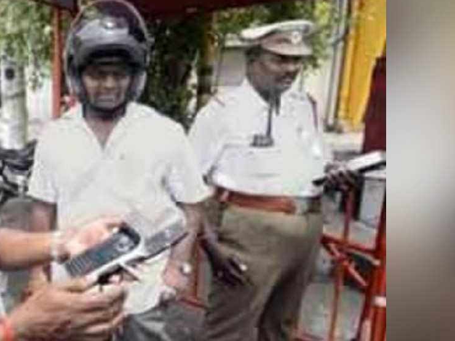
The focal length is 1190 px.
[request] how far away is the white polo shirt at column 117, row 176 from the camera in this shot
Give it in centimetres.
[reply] 352
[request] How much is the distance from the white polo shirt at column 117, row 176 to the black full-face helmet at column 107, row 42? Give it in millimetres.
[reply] 394
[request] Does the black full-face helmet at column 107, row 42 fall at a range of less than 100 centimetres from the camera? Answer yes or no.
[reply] No.
